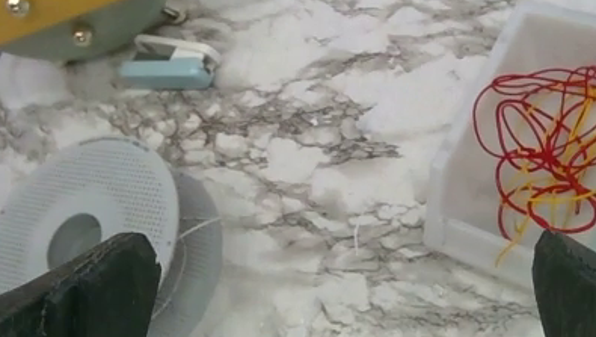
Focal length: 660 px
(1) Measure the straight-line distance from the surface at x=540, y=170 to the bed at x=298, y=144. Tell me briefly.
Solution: No bed in view, so I can't say.
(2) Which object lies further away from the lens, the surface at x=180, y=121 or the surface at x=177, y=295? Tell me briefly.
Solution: The surface at x=180, y=121 is further.
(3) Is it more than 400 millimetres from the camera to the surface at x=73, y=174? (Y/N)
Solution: Y
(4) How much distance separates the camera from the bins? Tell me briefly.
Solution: It's 478 millimetres away.
